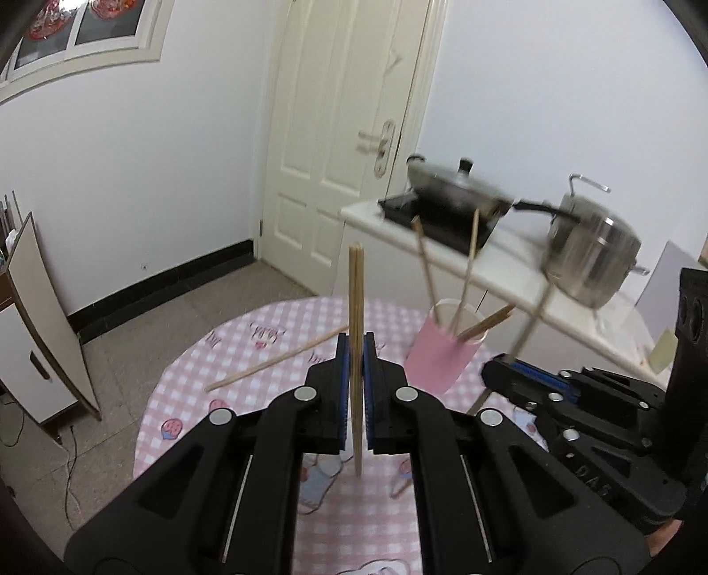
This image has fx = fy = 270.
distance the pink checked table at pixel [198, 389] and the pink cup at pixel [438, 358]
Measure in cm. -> Roughly 30.1cm in a straight line.
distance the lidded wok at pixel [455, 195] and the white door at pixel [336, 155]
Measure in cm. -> Roughly 77.1cm in a straight line.
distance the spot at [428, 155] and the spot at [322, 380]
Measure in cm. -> Roughly 104.7cm in a straight line.
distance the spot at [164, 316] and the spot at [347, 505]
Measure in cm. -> Roughly 140.5cm in a straight line.
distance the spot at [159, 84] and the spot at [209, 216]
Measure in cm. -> Roughly 85.8cm in a straight line.
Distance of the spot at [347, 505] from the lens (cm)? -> Depth: 20.1cm.
